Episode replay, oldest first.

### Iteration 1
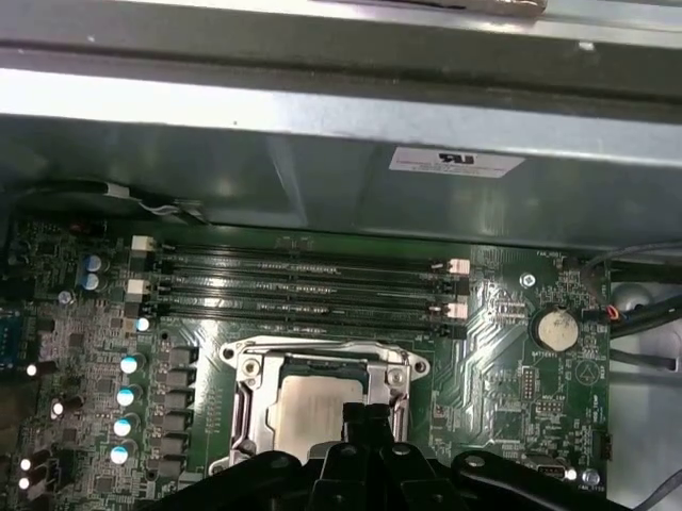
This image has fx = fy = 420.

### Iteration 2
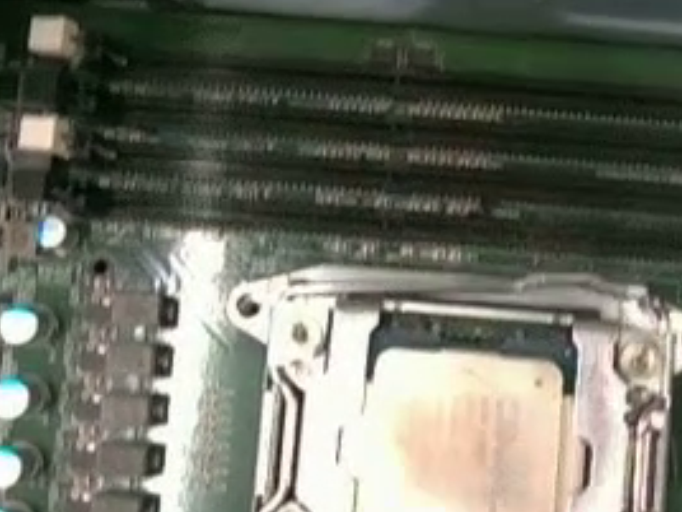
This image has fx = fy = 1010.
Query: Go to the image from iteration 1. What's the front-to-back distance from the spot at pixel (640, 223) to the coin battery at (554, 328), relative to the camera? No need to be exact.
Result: 5 cm
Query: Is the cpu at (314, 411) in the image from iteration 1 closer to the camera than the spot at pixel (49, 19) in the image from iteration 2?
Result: Yes
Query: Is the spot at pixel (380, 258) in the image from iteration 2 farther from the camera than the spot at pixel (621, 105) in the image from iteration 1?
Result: Yes
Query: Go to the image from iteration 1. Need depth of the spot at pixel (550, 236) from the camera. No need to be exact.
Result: 19 cm
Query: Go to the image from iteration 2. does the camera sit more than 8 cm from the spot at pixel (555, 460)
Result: Yes
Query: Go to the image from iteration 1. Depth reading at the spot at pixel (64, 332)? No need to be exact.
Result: 20 cm
